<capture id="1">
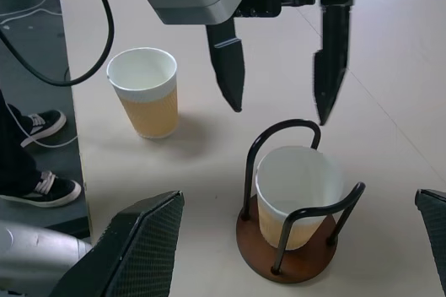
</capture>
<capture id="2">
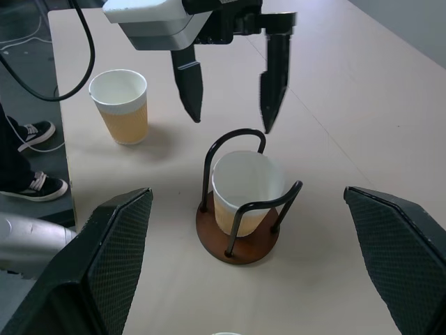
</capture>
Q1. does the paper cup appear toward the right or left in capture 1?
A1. Left

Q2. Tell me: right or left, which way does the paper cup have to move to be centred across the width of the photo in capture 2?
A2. Right

